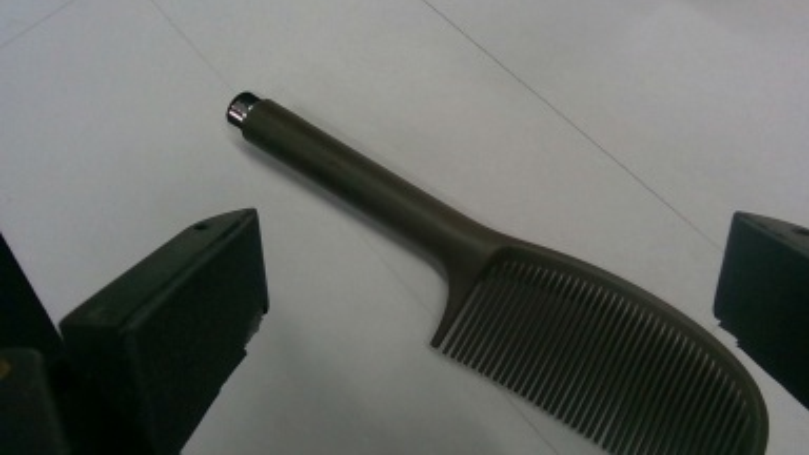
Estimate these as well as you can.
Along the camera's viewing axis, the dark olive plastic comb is 6.1 inches out.
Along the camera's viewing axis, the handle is 6.3 inches out.
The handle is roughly 0.7 inches across.
